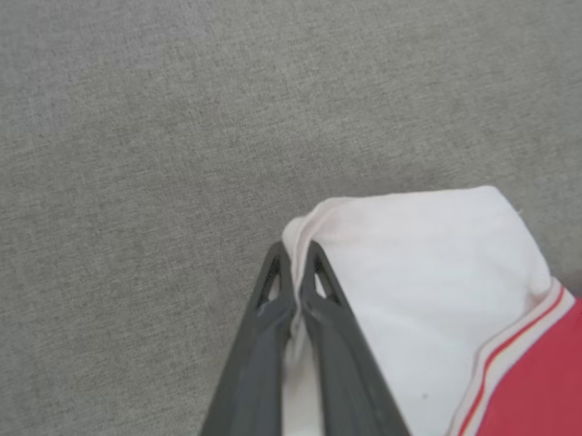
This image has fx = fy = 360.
the point at 523,99 camera distance ... 17.8 cm
sensor-to-point at 133,305 distance ... 16.1 cm
the point at 201,63 depth value ... 16.9 cm
depth to the point at 4,48 ... 16.4 cm
